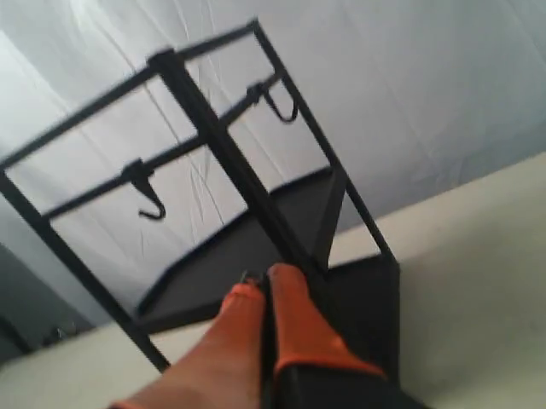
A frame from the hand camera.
Camera-wise, the surface at (231, 244) or the surface at (244, 285), which is closer? surface at (244, 285)
Please estimate how far the surface at (24, 76) lies from the surface at (231, 244). Answer in mm. 624
Camera distance of the surface at (390, 85), in mm? 683
the camera and the surface at (434, 172) less than 2000 millimetres apart? yes
Could you check if the surface at (329, 103) is closer to the camera than 1000 millimetres? yes
Farther one, the surface at (24, 76) or the surface at (285, 387)? surface at (24, 76)
Give the 3D distance separating the surface at (434, 172) and the surface at (329, 103). Answer in mm. 218
